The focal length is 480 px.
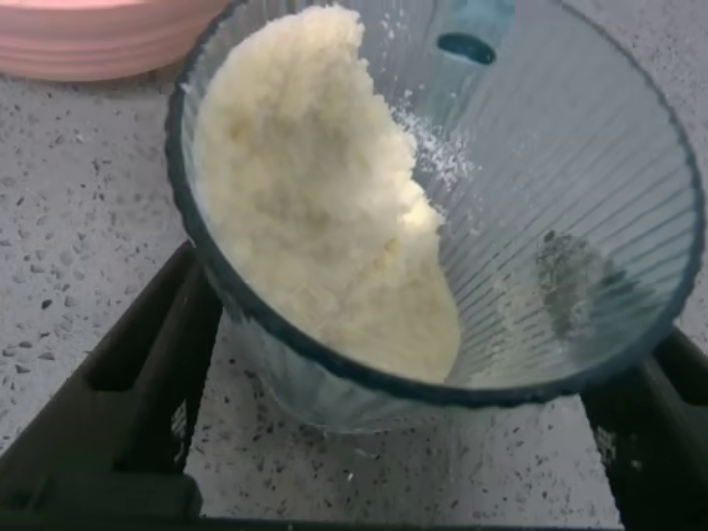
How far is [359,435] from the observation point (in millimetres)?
171

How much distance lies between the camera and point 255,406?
0.161m

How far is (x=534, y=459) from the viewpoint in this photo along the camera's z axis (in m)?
0.192

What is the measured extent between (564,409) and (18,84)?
9.47 inches

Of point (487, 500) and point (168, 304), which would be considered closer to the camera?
point (168, 304)

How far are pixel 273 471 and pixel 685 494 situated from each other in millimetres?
122

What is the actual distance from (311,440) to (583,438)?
11.9 centimetres

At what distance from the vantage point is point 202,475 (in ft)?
0.494

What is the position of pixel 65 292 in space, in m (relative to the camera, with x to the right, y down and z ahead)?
(-0.092, 0.009, 0.150)

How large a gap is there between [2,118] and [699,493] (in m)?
0.203

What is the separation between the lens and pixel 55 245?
15.2cm

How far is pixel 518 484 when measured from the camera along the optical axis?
0.187 m

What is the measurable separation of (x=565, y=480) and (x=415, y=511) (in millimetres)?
69

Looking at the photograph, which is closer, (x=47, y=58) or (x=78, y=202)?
(x=47, y=58)

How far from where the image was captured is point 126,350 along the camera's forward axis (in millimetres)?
80

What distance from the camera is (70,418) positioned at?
0.067 m

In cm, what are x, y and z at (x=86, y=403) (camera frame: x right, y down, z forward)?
(-4.0, 2.0, 7.0)

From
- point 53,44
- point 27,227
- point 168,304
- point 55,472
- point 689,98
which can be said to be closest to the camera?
point 55,472

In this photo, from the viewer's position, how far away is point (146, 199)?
0.165 metres

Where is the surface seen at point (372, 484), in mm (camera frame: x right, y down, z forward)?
(7, 77, 168)

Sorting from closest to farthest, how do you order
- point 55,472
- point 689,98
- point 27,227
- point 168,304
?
point 55,472 → point 168,304 → point 27,227 → point 689,98

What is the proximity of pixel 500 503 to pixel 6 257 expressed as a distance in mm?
193

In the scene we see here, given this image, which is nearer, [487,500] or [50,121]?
[50,121]
